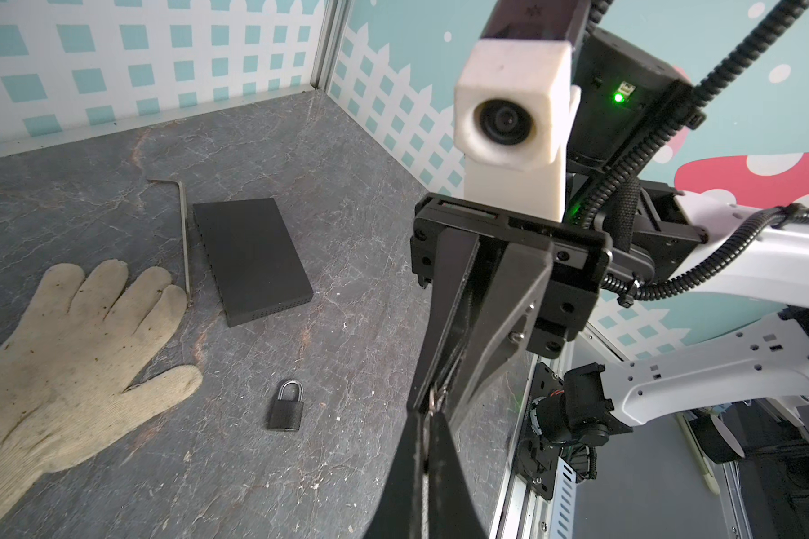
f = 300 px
Question: A mislabeled point sits on the black padlock although it was supposed to mark the pale work glove. Is the mistake an offset to the left or right?
Answer: right

Question: If the robot visits the pale work glove first and then the black padlock, which way does it travel between them, right or left?
Answer: right

Question: If this photo were flipped top-to-bottom, on which side would the black box @ (260, 276) appear, left or right?
Answer: left

